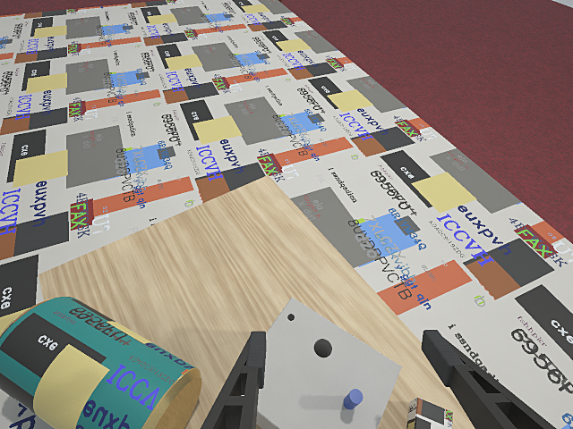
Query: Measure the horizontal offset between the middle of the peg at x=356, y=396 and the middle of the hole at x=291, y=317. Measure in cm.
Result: 5.7
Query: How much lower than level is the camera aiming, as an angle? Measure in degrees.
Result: 50
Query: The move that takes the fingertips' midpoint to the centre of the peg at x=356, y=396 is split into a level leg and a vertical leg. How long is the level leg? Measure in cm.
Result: 1.8
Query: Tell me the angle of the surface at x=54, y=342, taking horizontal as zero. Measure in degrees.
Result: 4
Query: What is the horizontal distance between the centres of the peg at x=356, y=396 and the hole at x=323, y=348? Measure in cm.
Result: 3.1
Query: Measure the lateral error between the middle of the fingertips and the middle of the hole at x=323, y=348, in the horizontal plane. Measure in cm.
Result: 1.6
